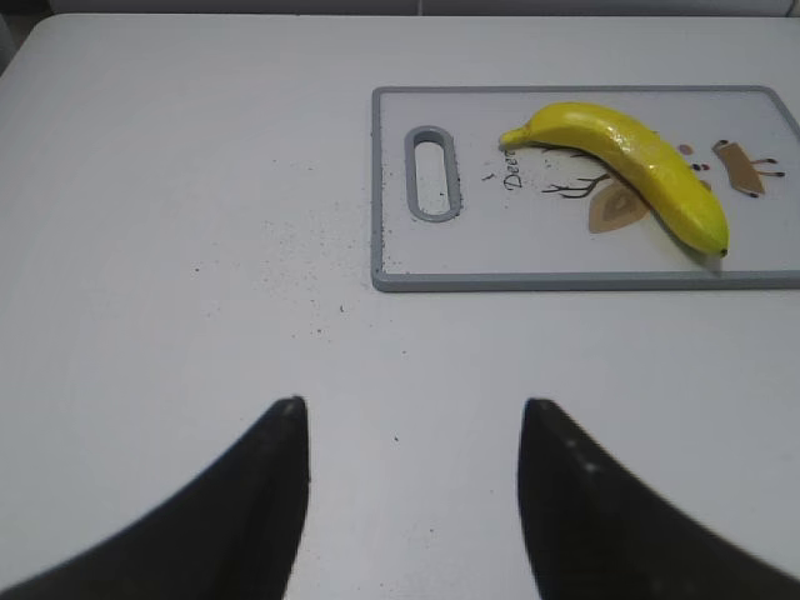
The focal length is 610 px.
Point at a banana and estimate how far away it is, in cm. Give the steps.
Location: (606, 134)
Opposite edges: (535, 114), (724, 215)
Apparent span = √((724 − 535)² + (215 − 114)²) = 214 px
Physical span ≈ 16.0 cm
Distance from the camera = focal length × physical span ÷ apparent span = 610 × 16.0 ÷ 214 = 45.6 cm
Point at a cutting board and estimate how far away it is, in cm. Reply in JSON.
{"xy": [526, 218], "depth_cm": 45.6}
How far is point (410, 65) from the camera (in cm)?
59.1
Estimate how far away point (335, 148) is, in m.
0.515
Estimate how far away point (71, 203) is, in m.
0.478
